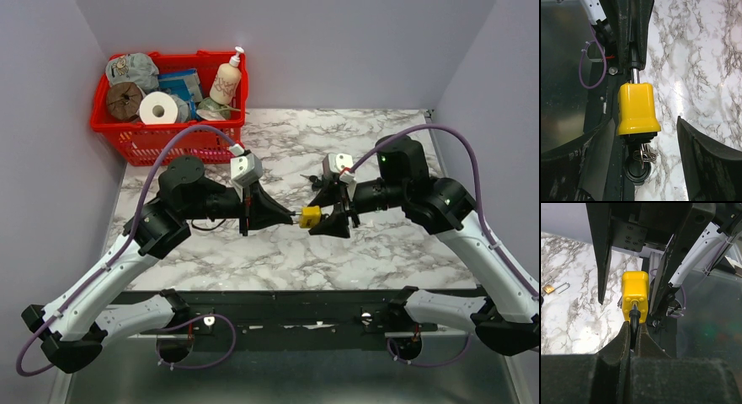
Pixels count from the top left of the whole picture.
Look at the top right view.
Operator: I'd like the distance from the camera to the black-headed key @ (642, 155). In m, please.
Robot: 0.12
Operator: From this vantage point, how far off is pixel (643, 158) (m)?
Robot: 0.12
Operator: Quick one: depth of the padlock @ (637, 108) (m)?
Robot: 0.11
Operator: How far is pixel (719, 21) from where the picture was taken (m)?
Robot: 0.59
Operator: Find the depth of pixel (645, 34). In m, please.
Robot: 0.12
